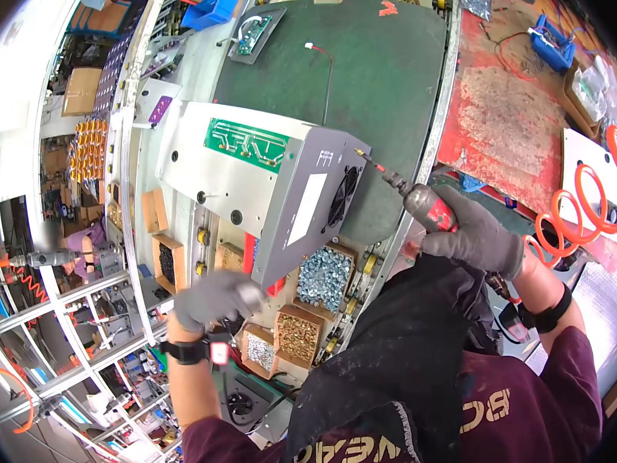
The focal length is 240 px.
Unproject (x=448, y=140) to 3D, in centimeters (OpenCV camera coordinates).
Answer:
(28.1, -18.3, 39.0)

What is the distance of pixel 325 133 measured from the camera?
224 millimetres

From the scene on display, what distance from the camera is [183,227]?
81.0 cm

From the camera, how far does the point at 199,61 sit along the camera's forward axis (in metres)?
0.620

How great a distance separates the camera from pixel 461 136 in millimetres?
378

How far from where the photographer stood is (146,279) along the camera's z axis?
0.937 metres

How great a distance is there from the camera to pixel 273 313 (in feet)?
2.660

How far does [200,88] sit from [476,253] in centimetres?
86.5

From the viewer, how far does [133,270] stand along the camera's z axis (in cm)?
58.6

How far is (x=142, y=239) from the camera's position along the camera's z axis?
40.57 inches

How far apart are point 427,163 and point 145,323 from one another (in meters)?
1.016

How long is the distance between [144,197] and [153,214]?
9.3 cm

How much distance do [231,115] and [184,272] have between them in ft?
2.279

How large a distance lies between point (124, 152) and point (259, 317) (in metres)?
0.718

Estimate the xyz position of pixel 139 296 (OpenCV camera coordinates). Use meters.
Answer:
(-0.580, 0.222, 0.641)

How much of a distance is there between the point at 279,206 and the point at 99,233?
6.433 feet

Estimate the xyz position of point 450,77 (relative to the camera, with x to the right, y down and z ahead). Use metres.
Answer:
(0.293, -0.317, 0.346)

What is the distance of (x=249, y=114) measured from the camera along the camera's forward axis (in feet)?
1.167
